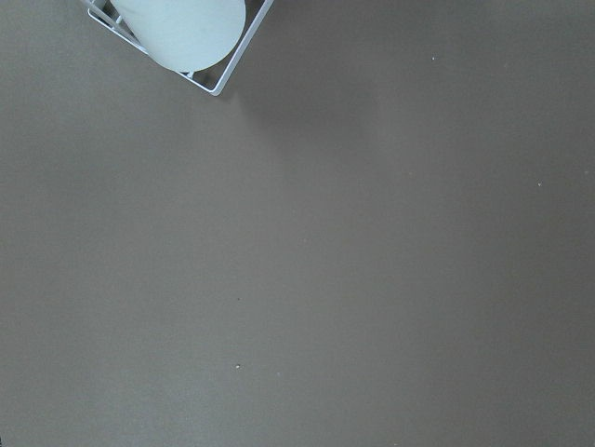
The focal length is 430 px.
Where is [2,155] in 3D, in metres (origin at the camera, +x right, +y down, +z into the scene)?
(-0.271, -0.064, 0.395)

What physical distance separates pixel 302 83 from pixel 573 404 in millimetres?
364

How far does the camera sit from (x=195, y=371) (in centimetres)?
39.7

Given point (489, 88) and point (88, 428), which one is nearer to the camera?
point (489, 88)

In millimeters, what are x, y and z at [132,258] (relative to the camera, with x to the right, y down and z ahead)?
(-150, 29, 393)

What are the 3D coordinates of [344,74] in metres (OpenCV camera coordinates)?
(0.040, -0.128, 0.368)

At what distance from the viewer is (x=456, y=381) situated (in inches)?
14.95

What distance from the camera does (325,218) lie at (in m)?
0.378

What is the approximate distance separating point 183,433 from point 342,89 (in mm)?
343

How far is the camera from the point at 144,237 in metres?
0.391

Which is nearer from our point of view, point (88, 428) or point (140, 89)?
point (140, 89)

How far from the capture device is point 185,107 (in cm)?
38.0

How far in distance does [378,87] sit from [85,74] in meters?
0.258

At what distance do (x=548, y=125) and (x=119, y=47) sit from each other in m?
0.374

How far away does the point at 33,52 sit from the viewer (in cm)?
38.6

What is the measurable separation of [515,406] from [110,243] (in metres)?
0.389

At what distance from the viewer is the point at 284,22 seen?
0.369 m

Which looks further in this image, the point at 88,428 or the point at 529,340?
the point at 88,428

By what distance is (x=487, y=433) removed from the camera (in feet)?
1.250

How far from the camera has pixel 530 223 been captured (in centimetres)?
36.6
